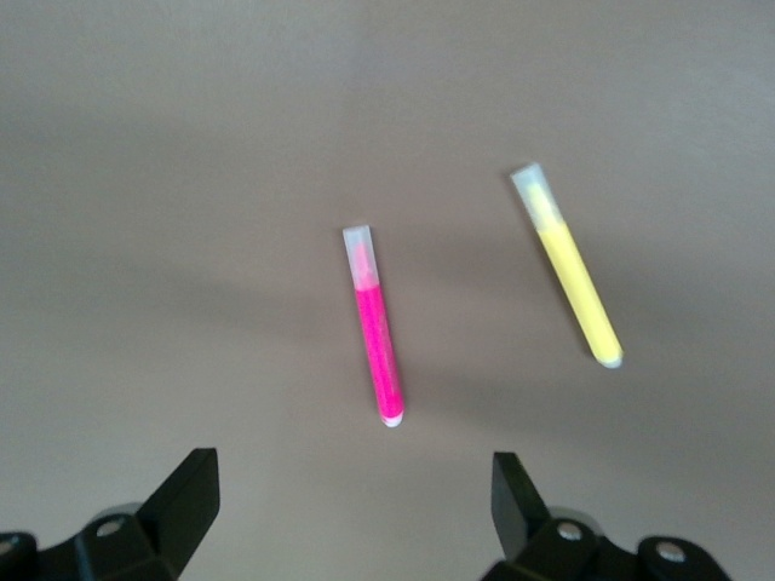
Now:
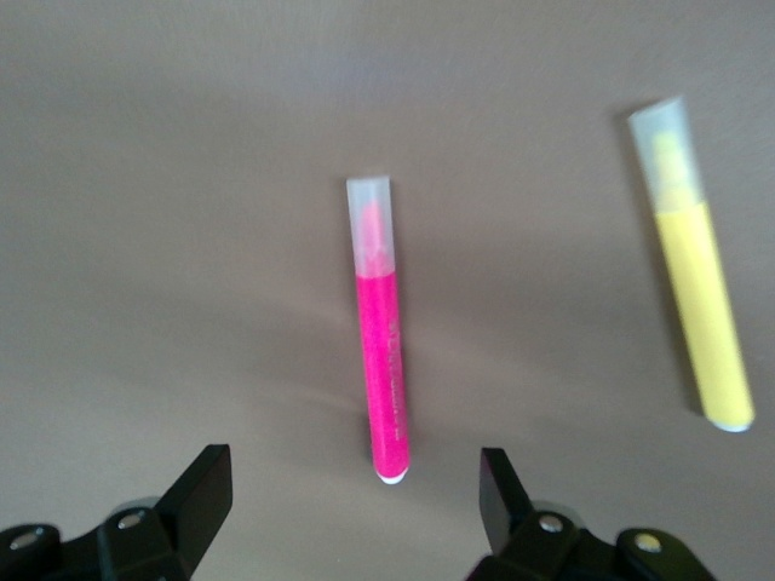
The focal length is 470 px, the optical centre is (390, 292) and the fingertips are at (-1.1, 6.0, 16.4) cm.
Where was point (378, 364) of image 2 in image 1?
[375, 346]
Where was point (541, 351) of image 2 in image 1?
[481, 323]
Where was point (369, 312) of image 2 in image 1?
[366, 312]
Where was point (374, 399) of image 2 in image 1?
[375, 369]
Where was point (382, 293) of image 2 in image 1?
[372, 298]
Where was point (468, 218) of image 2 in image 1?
[421, 245]
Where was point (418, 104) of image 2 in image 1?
[381, 180]
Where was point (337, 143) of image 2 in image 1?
[334, 208]
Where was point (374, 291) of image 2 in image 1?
[367, 297]
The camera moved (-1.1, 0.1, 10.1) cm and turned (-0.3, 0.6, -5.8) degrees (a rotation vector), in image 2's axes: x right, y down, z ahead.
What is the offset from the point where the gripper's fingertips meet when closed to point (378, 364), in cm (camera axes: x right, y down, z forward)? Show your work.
Match in image 1: (375, 346)
Lens distortion: small
Corrected for the turn = (375, 346) rotated by (0.3, -0.6, 5.8) degrees = (365, 341)
Shift in y = 341 - 364 = -23 px
Pixels from centre = 341 - 292 = 49 px
Depth = (focal length * move down - pixels from centre * move ahead) / shift = (470 * 0.1 - 49 * 10.1) / (-23) = (47 - 494.9) / (-23) = -447.9 / (-23) = 19.5 cm
Right of the camera = (x - centre x) * depth / focal length = (378 - 390) * 19.5 / 470 = -0.5 cm
Down from the camera = (y - centre y) * depth / focal length = (364 - 292) * 19.5 / 470 = 3.0 cm
From the fingertips = (right, down, depth) - fingertips = (-0.5, 3.0, 19.5) - (-1.1, 6.0, 16.4) = (0.6, -3.0, 3.1) cm
Would the fingertips close on that exact spot? no
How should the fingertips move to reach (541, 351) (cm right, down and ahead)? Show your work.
Match in image 1: (481, 323)
Lens distortion: small
Corrected for the turn = (481, 323) rotated by (0.3, -0.6, 5.8) degrees = (472, 329)
Shift in x = 472 - 541 = -69 px
Pixels from centre = 472 - 390 = 82 px
Depth = (focal length * move right - pixels from centre * move ahead) / shift = (470 * (-1.1) - 82 * 10.1) / (-69) = (-517 - 828.2) / (-69) = -1345.2 / (-69) = 19.5 cm
Right of the camera = (x - centre x) * depth / focal length = (541 - 390) * 19.5 / 470 = 6.3 cm
Down from the camera = (y - centre y) * depth / focal length = (351 - 292) * 19.5 / 470 = 2.4 cm
From the fingertips = (right, down, depth) - fingertips = (6.3, 2.4, 19.5) - (-1.1, 6.0, 16.4) = (7.4, -3.6, 3.1) cm
Would the fingertips close on that exact spot? no
